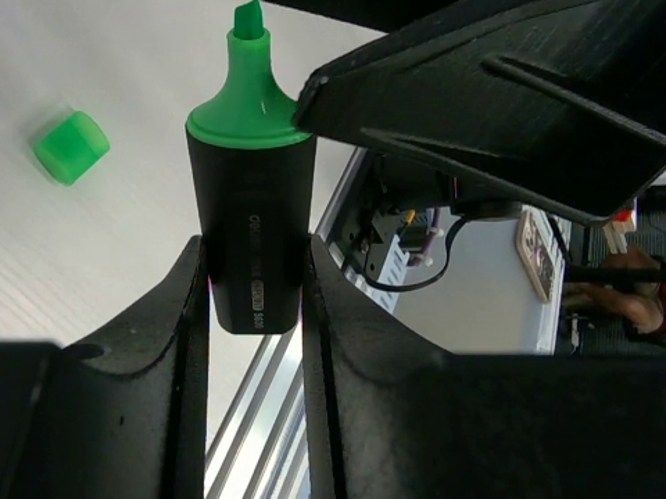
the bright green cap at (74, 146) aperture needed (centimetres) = 3
